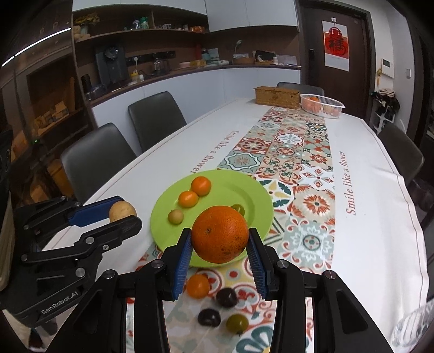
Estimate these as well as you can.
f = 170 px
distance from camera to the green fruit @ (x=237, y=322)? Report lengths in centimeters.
~14.6 centimeters
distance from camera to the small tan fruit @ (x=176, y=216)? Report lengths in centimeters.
~28.0 centimeters
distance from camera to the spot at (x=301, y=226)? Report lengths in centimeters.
~26.3 centimeters
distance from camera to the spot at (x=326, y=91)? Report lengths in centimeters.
~159.7 centimeters
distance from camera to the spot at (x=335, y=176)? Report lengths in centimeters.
~34.7 centimeters
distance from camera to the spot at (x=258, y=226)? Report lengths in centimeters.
~25.8 centimeters
